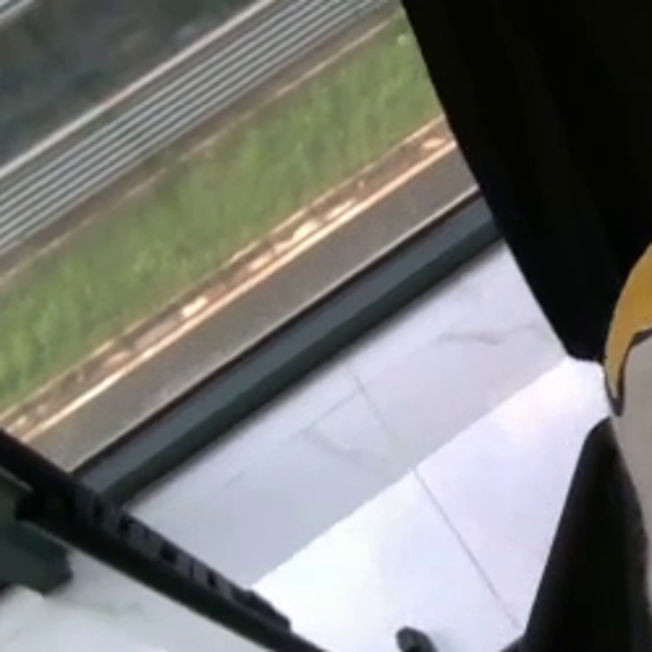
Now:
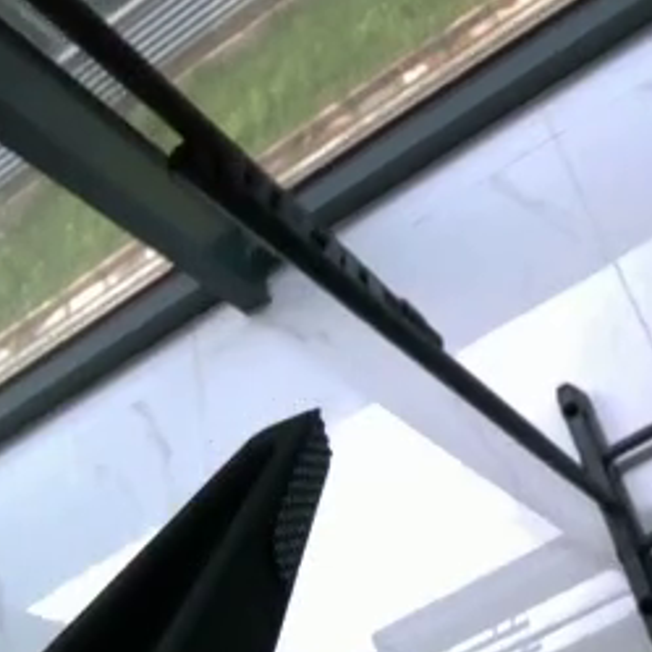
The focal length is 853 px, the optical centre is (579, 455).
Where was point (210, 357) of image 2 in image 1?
[3, 647]
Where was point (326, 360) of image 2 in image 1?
[139, 632]
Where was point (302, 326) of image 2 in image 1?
[111, 601]
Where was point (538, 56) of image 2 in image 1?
[340, 317]
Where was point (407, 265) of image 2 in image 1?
[224, 526]
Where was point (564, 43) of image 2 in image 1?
[363, 304]
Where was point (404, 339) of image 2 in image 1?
[256, 632]
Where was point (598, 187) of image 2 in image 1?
[411, 432]
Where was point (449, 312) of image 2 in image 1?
[273, 567]
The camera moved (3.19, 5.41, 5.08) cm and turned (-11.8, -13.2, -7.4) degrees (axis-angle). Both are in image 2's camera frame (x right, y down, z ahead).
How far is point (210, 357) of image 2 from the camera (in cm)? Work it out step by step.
Same point in image 1: (3, 647)
Lens distortion: small
Corrected for the turn = (3, 647) rotated by (11.8, 13.2, 7.4) degrees = (254, 403)
Disparity in y = 403 − 357 = 46 px
Pixels from centre = 403 − 455 = -52 px
Depth = (focal length × move down − pixels from centre × move ahead) / disparity = (853 × 5.41 − (-52) × 5.08) / 46 = (4614.73 − (-264.16)) / 46 = 4878.89 / 46 = 106.1 cm
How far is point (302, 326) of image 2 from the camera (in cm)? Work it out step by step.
Same point in image 1: (111, 601)
Lens distortion: small
Corrected for the turn = (111, 601) rotated by (11.8, 13.2, 7.4) degrees = (342, 375)
Disparity in y = 375 − 326 = 49 px
Pixels from centre = 375 − 455 = -80 px
Depth = (focal length × move down − pixels from centre × move ahead) / disparity = (853 × 5.41 − (-80) × 5.08) / 49 = (4614.73 − (-406.4)) / 49 = 5021.13 / 49 = 102.5 cm
